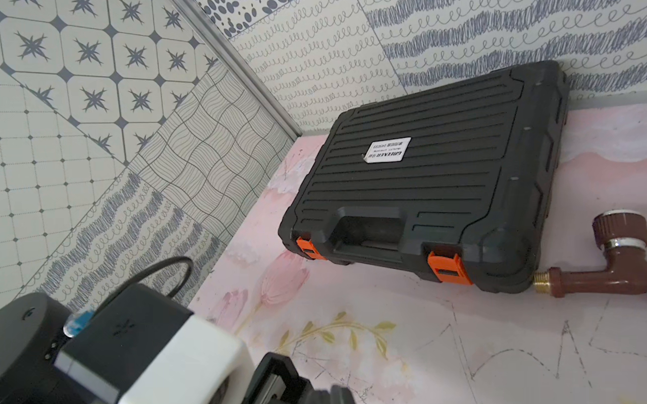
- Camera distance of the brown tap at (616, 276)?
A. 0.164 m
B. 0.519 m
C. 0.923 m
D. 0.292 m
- D
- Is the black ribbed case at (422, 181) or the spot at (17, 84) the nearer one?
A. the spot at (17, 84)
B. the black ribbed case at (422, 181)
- B
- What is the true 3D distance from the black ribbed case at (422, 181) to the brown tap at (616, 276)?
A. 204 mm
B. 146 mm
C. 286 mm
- A
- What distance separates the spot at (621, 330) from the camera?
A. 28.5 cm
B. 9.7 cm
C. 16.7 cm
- A
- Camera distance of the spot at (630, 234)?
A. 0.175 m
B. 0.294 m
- B
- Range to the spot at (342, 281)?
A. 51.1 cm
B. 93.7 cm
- A
